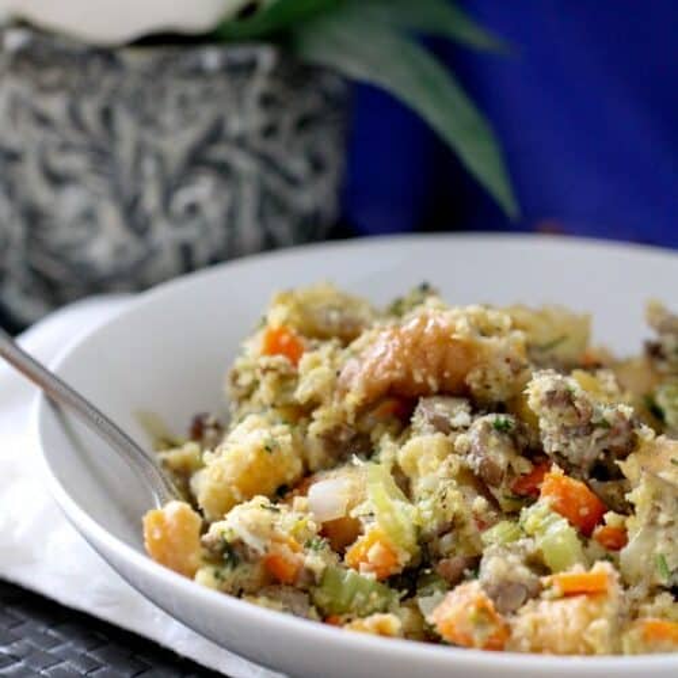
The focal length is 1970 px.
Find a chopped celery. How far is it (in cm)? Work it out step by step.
Location: (392, 509)
Edges: (372, 464), (412, 553)
Apparent span = √((412 − 372)² + (553 − 464)²) = 98 px
Physical span ≈ 2.2 cm
Depth = focal length × physical span / apparent span = 1970 × 2.2 / 98 = 44.2 cm
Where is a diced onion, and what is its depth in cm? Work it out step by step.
Location: (328, 499)
Edges: (313, 517), (345, 479)
Apparent span = √((345 − 313)² + (517 − 479)²) = 50 px
Physical span ≈ 1.1 cm
Depth = focal length × physical span / apparent span = 1970 × 1.1 / 50 = 43.3 cm
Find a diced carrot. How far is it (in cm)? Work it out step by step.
Location: (471, 619)
Edges: (442, 601), (506, 640)
Apparent span = √((506 − 442)² + (640 − 601)²) = 75 px
Physical span ≈ 1.5 cm
Depth = focal length × physical span / apparent span = 1970 × 1.5 / 75 = 39.4 cm
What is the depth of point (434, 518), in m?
0.433
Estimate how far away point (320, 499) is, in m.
0.450
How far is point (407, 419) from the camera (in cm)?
48.0
